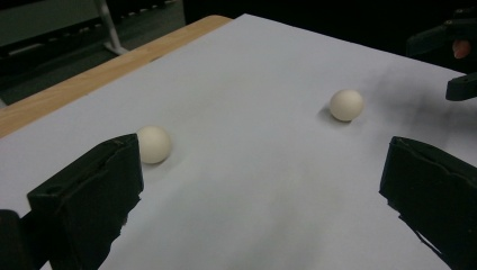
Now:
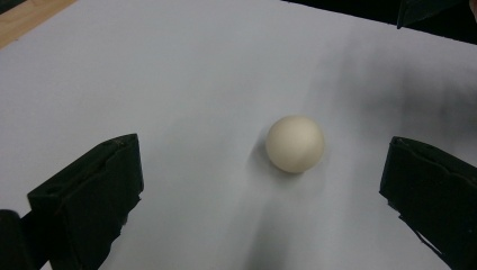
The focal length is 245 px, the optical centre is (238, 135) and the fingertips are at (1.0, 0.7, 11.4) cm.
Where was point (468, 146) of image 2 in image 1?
[467, 143]
